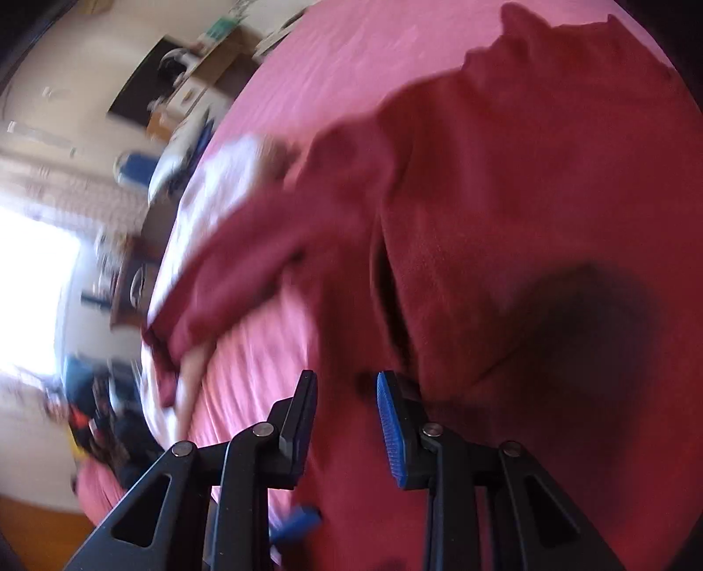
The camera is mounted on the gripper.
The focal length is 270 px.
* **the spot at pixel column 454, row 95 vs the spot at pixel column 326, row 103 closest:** the spot at pixel column 454, row 95
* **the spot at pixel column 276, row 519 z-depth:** 6 inches
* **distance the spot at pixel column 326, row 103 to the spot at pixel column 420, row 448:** 13 inches
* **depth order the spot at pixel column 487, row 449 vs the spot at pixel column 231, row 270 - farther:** the spot at pixel column 231, row 270
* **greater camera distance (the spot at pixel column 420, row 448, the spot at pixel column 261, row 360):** the spot at pixel column 261, row 360
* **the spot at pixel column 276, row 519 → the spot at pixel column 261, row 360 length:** 5 inches
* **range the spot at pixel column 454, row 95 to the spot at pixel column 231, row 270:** 9 inches
